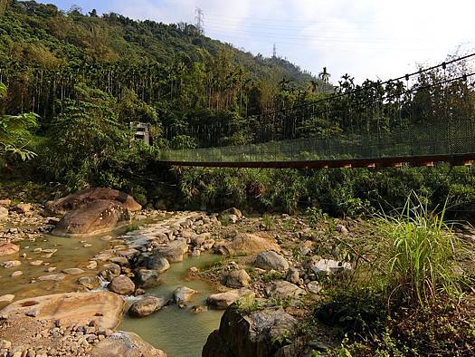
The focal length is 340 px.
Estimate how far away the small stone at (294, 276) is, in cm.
460.9
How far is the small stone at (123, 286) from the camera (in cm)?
448.4
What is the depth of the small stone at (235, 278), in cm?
471.1
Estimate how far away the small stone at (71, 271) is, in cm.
510.5
